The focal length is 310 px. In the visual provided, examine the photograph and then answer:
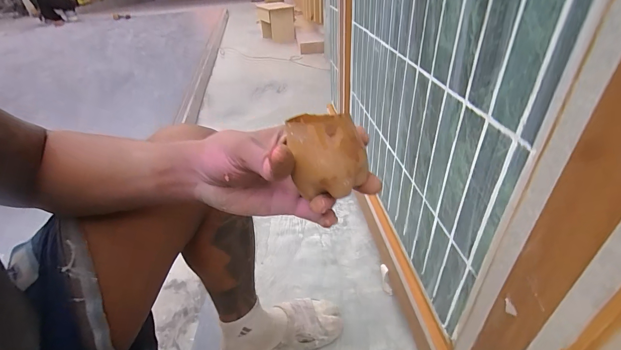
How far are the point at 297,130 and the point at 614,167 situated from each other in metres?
0.21

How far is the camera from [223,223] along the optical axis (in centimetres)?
45.5

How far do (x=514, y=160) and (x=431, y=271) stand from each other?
12.16 inches

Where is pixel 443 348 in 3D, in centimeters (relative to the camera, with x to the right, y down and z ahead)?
(22.6, 29.3, 52.0)

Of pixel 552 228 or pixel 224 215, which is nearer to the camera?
pixel 552 228

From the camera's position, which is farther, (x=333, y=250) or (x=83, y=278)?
(x=333, y=250)

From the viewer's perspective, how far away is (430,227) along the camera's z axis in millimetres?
538

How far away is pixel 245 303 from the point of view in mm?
582

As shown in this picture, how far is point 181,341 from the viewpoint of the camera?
708mm

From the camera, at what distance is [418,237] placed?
59.8 centimetres

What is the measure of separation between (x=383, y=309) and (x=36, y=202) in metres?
0.69

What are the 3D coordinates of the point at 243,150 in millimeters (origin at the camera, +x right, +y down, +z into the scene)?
(-50, -18, 230)

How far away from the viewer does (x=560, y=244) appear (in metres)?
0.25

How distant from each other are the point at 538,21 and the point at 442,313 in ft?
1.48

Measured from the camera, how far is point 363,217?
1024 mm

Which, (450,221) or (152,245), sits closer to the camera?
(152,245)

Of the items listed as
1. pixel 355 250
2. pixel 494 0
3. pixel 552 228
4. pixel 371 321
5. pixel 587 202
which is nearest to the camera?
pixel 587 202

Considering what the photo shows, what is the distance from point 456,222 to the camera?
0.44 metres

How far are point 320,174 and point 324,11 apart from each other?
2.45m

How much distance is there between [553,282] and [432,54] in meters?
0.34

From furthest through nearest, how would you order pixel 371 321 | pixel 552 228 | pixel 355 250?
pixel 355 250 → pixel 371 321 → pixel 552 228

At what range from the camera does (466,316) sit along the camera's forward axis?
447 millimetres

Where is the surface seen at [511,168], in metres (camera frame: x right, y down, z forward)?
(0.210, -0.007, 0.320)
